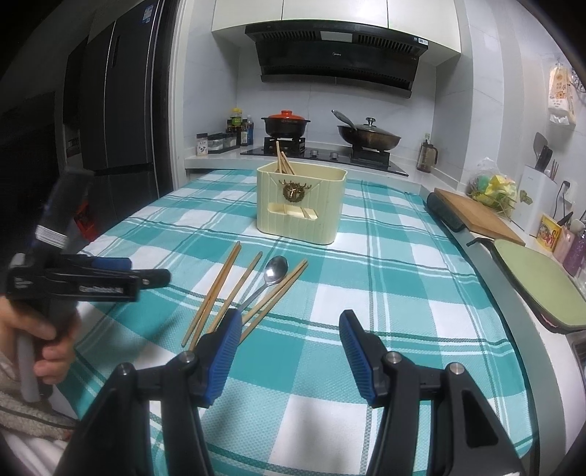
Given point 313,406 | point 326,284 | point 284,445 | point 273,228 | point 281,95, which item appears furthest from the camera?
point 281,95

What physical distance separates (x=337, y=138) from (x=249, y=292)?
1248mm

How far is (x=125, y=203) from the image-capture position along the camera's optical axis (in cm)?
104.3

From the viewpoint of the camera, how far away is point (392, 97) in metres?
0.995

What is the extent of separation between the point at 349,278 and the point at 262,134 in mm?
1292

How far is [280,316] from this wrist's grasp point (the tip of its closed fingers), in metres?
0.145

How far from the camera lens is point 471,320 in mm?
252

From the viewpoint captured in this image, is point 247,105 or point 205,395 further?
point 247,105

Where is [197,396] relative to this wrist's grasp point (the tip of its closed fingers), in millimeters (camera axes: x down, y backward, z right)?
(14, 67, -33)

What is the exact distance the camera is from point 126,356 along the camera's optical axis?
0.186 meters

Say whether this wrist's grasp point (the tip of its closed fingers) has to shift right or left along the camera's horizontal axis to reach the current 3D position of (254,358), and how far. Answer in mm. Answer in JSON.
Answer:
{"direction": "left", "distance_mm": 38}

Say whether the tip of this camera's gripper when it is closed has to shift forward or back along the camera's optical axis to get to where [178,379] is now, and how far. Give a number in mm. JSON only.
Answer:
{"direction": "back", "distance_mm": 64}

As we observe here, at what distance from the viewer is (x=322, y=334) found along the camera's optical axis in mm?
248

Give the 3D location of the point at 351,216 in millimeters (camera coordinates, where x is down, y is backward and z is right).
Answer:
(-90, -535, 153)

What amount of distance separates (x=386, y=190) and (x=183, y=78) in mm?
984

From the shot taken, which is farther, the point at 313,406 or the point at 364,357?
the point at 313,406

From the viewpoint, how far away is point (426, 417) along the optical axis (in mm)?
147

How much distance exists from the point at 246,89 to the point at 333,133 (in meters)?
0.644

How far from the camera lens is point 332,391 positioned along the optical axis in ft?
0.609

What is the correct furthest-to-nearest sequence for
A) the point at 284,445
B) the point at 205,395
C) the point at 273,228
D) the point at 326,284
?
the point at 273,228 → the point at 326,284 → the point at 284,445 → the point at 205,395

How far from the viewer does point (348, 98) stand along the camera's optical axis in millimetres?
1072

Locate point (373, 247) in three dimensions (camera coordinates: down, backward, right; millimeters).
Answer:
(-11, -418, 164)

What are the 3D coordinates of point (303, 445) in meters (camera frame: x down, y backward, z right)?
(0.161, -0.137, 0.012)

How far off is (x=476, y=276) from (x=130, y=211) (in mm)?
1521

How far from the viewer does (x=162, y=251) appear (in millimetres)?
368

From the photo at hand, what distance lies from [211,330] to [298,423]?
141 mm

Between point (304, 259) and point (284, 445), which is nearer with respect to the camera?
point (284, 445)
